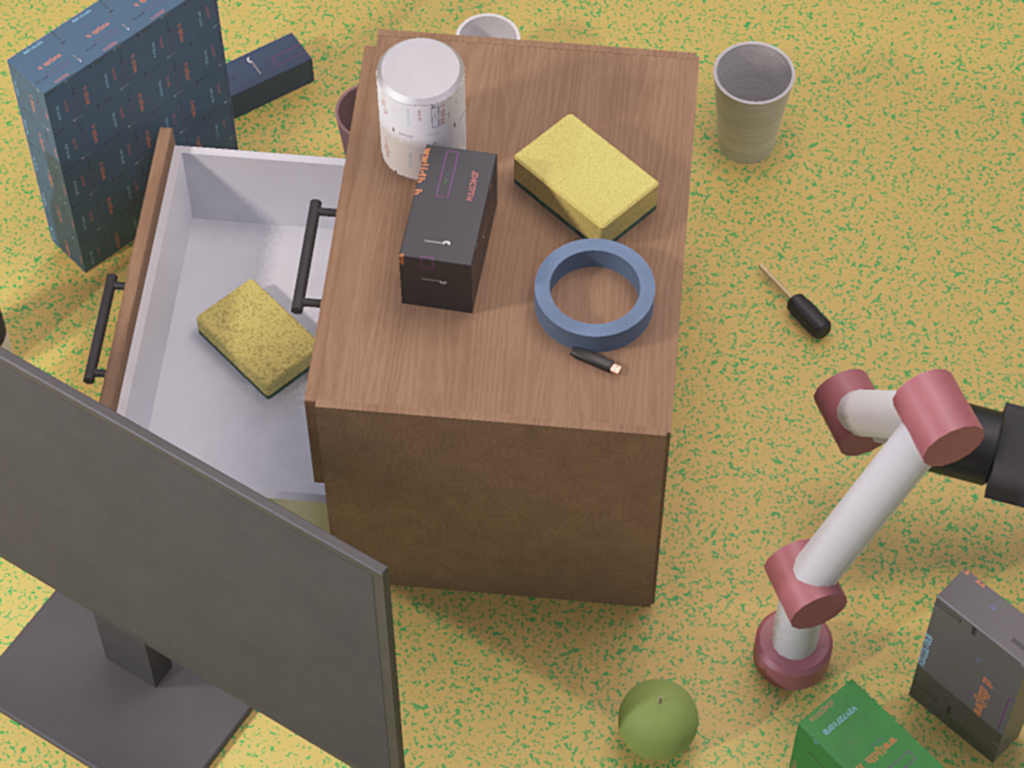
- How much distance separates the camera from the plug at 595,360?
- roughly 2.12 m
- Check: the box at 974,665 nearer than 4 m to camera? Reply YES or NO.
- YES
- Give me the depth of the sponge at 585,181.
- roughly 2.19 m
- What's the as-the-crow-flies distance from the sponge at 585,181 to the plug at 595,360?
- roughly 0.17 m
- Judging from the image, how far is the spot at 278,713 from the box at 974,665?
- roughly 0.58 m
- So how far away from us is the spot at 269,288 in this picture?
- roughly 2.52 m
